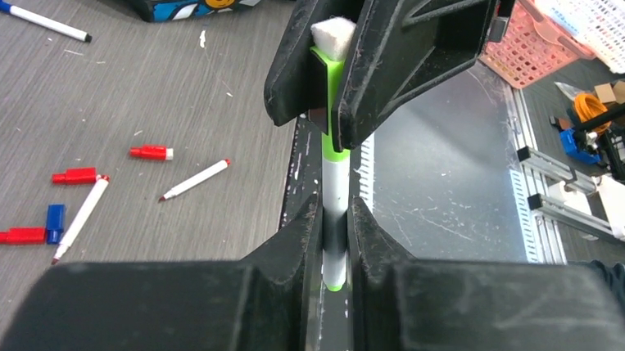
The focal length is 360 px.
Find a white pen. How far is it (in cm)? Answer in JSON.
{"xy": [215, 168], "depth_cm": 40.1}
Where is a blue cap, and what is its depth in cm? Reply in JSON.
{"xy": [55, 209], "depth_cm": 30.5}
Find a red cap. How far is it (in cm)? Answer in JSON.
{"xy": [77, 176], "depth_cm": 32.5}
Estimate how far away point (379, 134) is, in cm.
57.2
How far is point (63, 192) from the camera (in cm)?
32.4
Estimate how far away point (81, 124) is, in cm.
35.7
